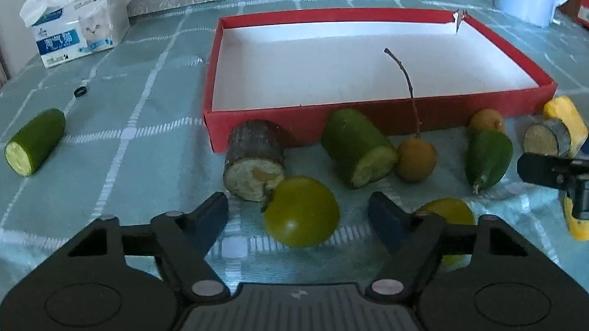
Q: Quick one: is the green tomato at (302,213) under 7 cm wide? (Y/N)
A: Y
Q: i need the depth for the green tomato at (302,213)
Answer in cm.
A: 13.2 cm
